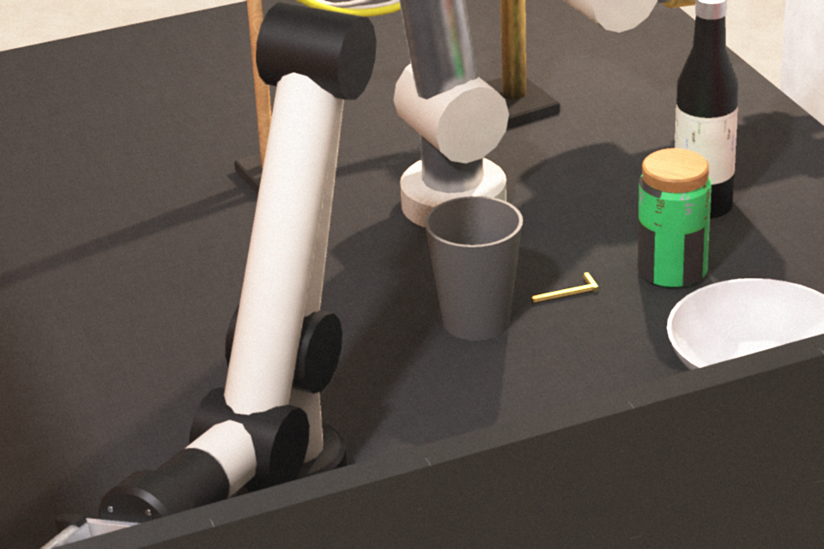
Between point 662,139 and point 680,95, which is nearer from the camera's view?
point 680,95

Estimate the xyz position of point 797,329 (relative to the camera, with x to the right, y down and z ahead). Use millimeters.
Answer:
(352, 51, 1931)

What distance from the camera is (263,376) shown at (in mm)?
1653

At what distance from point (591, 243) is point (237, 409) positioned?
1.822 ft

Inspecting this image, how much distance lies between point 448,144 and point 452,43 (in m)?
0.102

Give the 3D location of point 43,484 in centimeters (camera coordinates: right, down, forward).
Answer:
(-31.4, 17.9, 180.3)

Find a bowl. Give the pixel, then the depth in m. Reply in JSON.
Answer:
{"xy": [742, 319], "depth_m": 1.947}

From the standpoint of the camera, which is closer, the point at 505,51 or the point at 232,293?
the point at 232,293

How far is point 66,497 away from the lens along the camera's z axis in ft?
5.859

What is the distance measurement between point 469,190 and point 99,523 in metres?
0.687

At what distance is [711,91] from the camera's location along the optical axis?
80.60 inches

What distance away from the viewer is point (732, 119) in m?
2.074

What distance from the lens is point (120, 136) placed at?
2.314m

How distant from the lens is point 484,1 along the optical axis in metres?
2.566

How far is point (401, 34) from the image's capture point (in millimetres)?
2498

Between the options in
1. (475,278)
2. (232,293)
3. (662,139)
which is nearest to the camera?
(475,278)

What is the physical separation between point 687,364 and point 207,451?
0.469 meters

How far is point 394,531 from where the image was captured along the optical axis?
1220mm

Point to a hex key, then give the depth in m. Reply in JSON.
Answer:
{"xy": [568, 292], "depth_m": 2.011}
